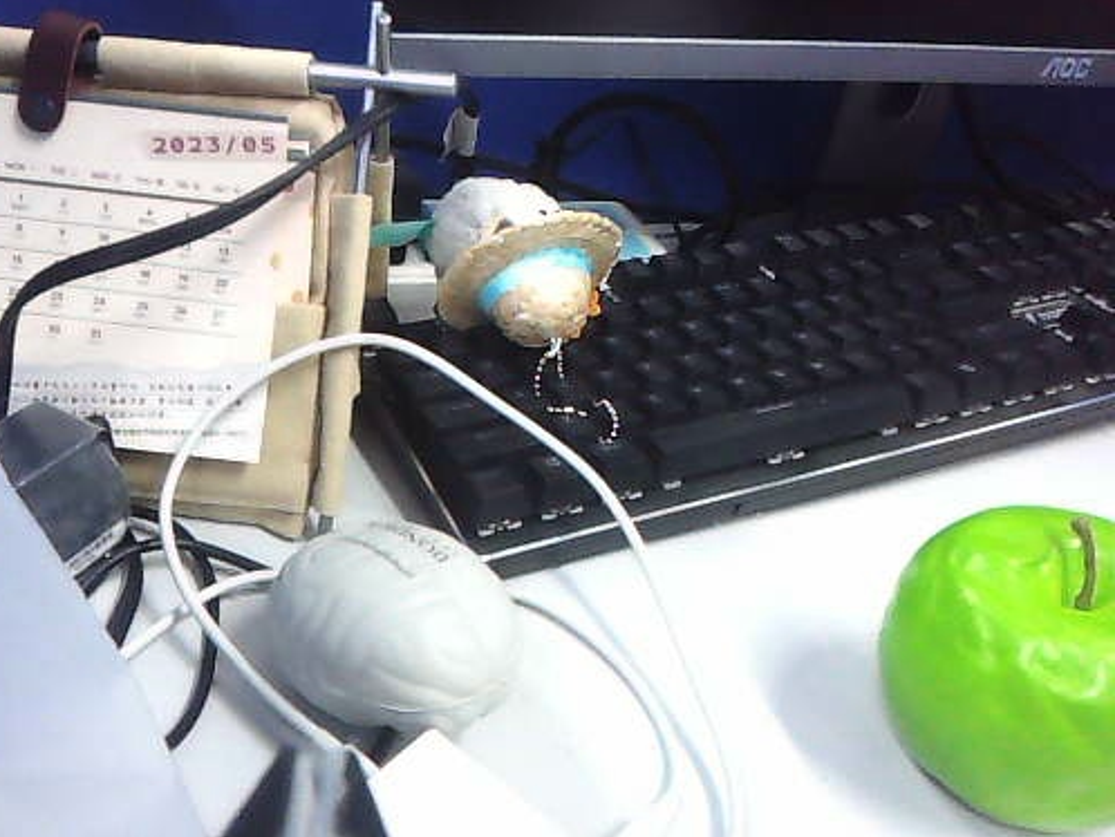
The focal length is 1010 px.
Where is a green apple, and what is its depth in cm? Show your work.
Pixel: (997, 636)
Edge pixels: (997, 509), (997, 817)
Span in pixels = 817 - 509 = 308 px
Real span: about 7.9 cm
Depth = focal length * real span / span in pixels = 1010 * 7.9 / 308 = 25.9 cm
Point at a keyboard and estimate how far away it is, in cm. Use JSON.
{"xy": [769, 368], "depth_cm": 40.4}
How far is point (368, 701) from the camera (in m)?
0.26
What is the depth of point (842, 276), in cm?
46.5
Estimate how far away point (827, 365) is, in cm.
40.8
